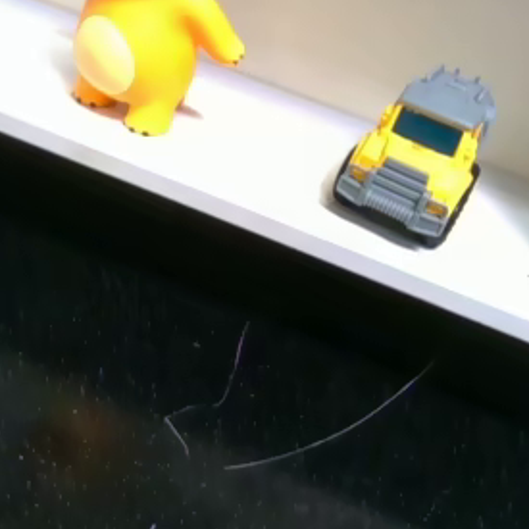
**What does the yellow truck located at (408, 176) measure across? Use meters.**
Roughly 0.055 m

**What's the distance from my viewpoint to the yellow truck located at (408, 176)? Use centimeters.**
Roughly 29.1 cm

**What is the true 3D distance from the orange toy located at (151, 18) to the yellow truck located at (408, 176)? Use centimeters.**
Roughly 14.6 cm

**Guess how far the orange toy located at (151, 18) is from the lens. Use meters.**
Roughly 0.304 m

